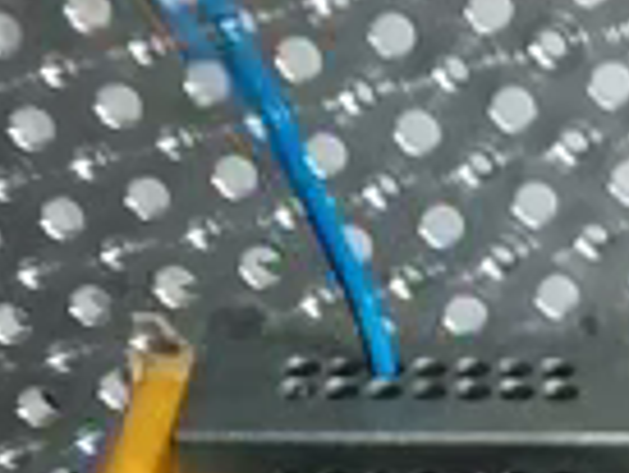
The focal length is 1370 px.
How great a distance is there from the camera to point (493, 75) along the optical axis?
0.28 m

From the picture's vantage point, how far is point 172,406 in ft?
0.43

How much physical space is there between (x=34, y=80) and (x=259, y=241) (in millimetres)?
58

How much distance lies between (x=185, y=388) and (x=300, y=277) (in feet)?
0.57

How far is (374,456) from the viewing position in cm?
11.6

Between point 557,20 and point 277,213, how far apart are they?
0.07 meters

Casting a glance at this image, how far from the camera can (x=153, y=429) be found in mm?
128

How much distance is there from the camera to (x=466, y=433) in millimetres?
115

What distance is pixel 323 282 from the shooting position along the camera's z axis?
296 mm

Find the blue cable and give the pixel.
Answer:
(245, 71)

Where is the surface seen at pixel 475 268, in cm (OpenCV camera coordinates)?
(3.4, 0.7, 28.8)

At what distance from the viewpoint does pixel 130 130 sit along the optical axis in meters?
0.30

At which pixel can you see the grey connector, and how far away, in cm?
[429, 429], 11.6 cm

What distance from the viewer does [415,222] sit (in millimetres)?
288

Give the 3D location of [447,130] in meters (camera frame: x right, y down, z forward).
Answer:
(0.027, -0.022, 0.282)
